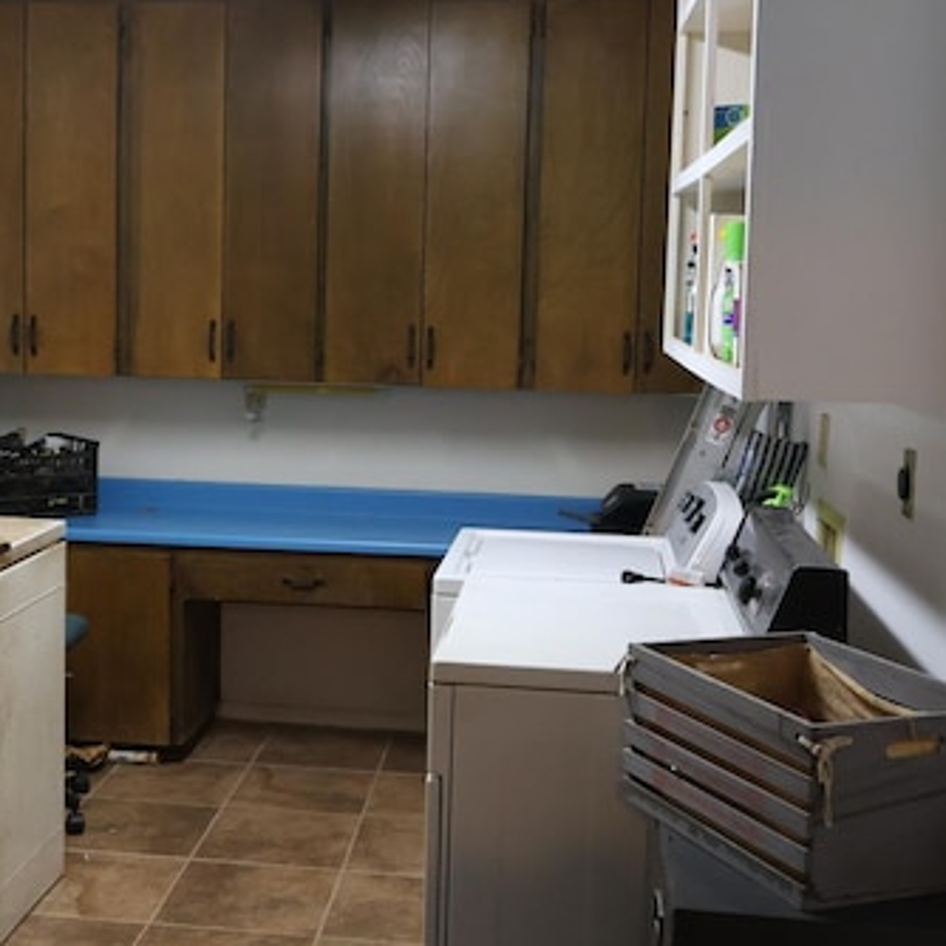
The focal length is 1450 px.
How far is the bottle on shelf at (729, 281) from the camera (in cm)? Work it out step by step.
Edge pixels: (732, 216), (722, 360)
True size ≈ 23.9 cm
Apparent size = sqrt((732 - 722)^2 + (360 - 216)^2) = 144 px
Depth = focal length * true size / apparent size = 1450 * 23.9 / 144 = 240.7 cm
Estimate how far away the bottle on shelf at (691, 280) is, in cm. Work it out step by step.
Edge pixels: (693, 230), (685, 343)
True size ≈ 23.7 cm
Apparent size = sqrt((693 - 685)^2 + (343 - 230)^2) = 113 px
Depth = focal length * true size / apparent size = 1450 * 23.7 / 113 = 304.1 cm
